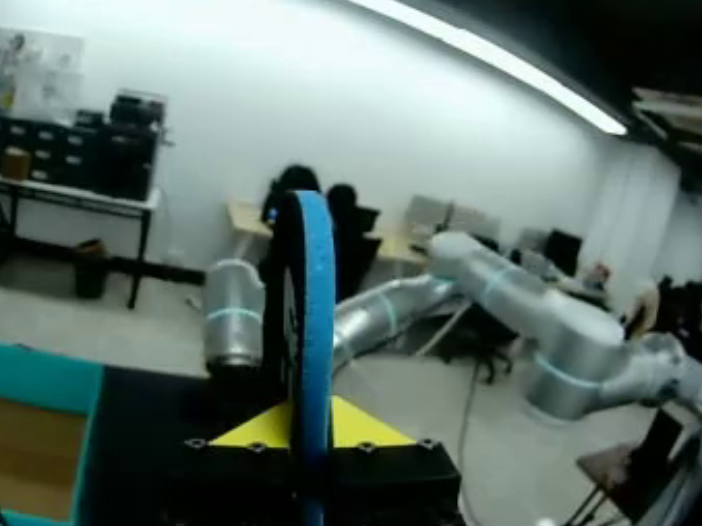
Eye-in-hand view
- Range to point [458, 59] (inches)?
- 138.0 in
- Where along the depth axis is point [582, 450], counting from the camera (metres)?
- 2.597 m
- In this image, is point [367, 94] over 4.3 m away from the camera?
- No
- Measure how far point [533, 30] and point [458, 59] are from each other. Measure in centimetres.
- 74.9 cm
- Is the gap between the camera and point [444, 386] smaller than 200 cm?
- No
